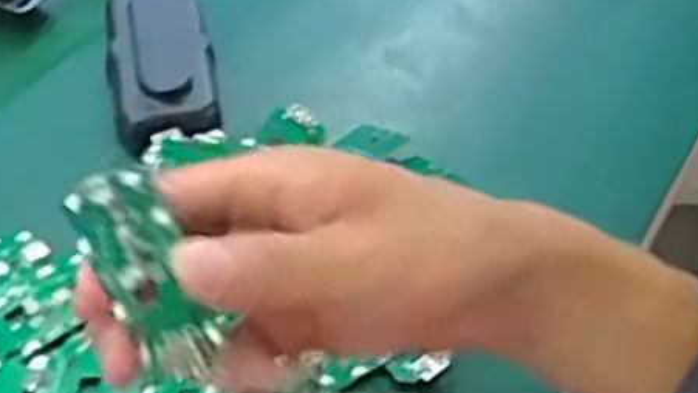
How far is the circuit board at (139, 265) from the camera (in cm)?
29.5
